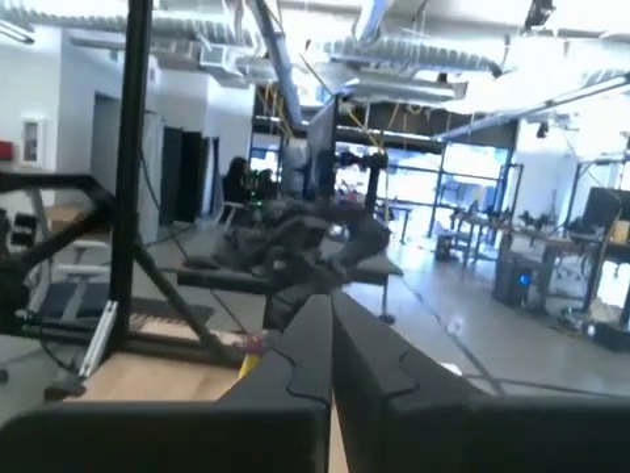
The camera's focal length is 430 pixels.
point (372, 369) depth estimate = 7.0 cm
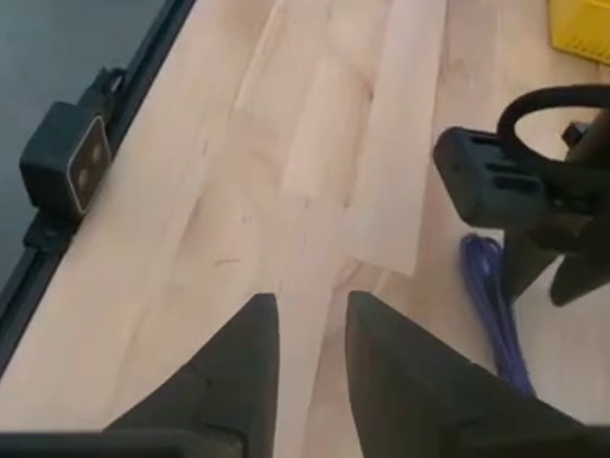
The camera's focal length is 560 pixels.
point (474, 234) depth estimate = 36.4 cm
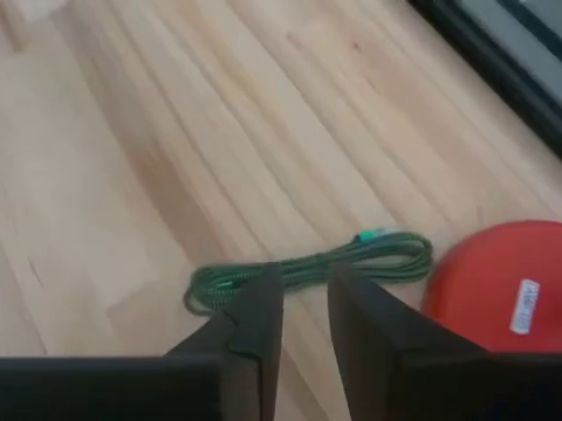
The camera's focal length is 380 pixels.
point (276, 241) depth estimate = 27.5 cm
